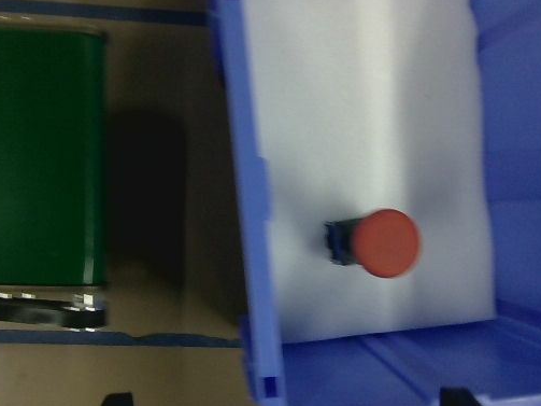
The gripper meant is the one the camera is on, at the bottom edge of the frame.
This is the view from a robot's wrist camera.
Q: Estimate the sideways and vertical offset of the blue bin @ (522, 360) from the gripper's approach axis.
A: Right: 15.9 cm, down: 4.6 cm.
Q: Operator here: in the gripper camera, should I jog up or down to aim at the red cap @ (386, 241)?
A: Up.
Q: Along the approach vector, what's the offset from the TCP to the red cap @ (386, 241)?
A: 14.6 cm.
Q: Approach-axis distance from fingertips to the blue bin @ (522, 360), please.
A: 14.7 cm.
